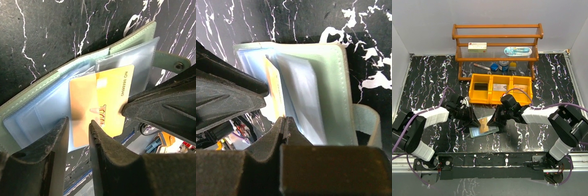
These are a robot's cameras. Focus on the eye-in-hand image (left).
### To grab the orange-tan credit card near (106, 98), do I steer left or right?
Right.

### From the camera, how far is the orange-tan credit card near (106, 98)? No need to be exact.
15 cm.

